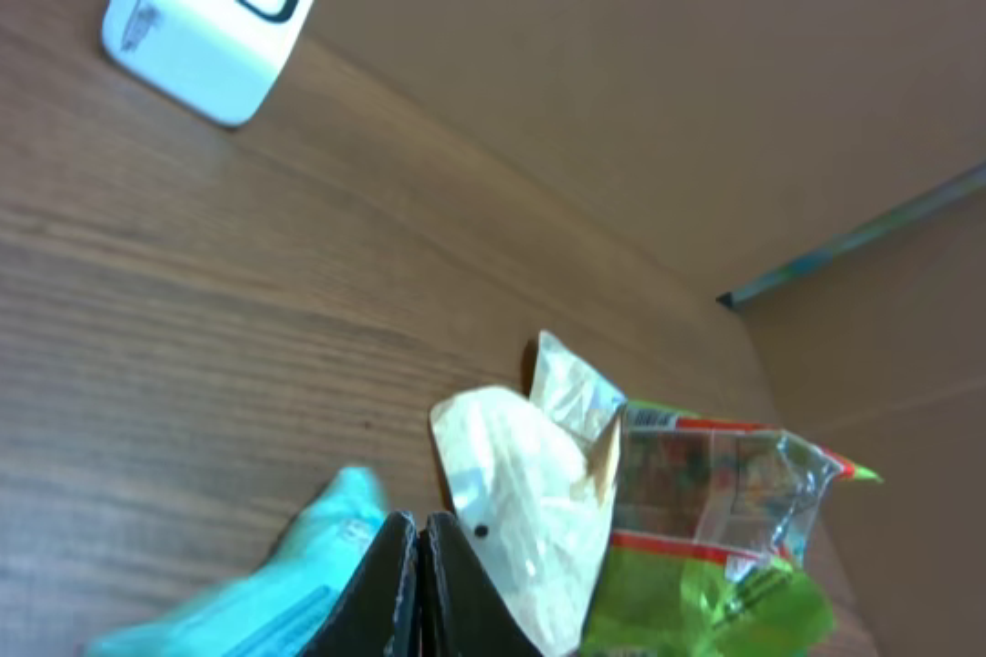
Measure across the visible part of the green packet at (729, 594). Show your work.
Actual span ≈ 11.0 cm
Edges: (596, 594), (822, 594)
Span in the image = 822 − 596 = 226 px
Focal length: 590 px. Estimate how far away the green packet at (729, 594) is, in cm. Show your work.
Depth = focal length × actual span ÷ span in the image = 590 × 11.0 ÷ 226 = 28.7 cm
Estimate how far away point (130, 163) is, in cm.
31.0
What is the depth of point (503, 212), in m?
0.54
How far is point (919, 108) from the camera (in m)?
0.55
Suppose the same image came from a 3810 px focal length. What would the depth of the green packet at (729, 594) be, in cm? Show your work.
Depth = focal length × actual span ÷ span in the image = 3810 × 11.0 ÷ 226 = 185.4 cm
